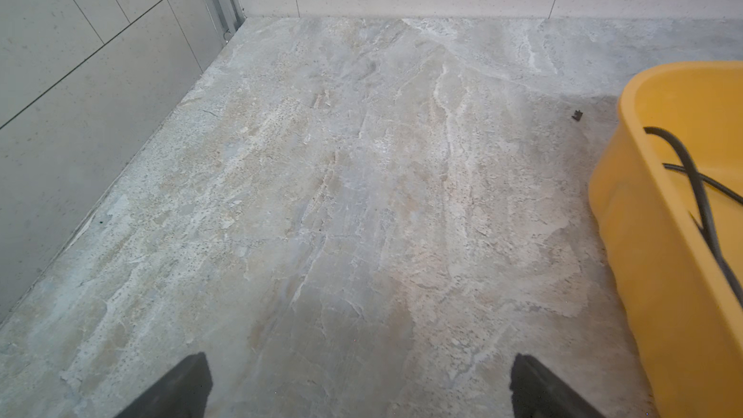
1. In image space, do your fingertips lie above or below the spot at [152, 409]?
above
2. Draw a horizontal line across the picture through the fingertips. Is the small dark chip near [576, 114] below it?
no
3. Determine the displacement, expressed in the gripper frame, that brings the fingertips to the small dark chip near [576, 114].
right 17.0 cm, up 2.6 cm, forward 17.6 cm
